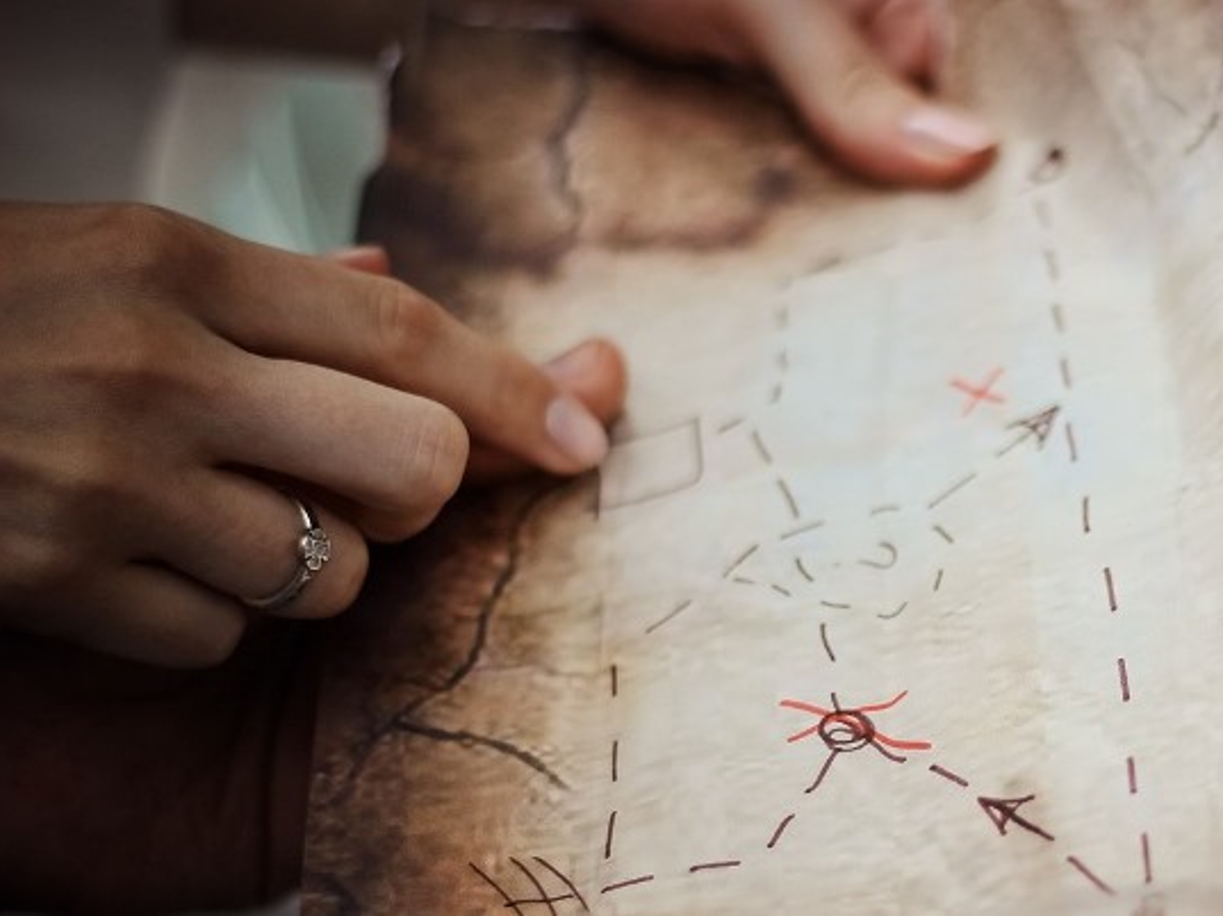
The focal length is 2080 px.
[request] Tell me the distance from the viewpoint to the silver ring at (306, 561).
[reply] 14.1 inches
[request] In the actual world, the silver ring at (306, 561) is how far from the point at (21, 600)?
[reply] 1.8 inches
[request] I'd like the distance from the camera to the point at (21, 600).
[reply] 13.8 inches
[request] The point at (545, 409): less than 20 inches from camera? (Y/N)
[reply] Y
[request] What distance is the point at (871, 632) from the camera at?
[reply] 13.3 inches
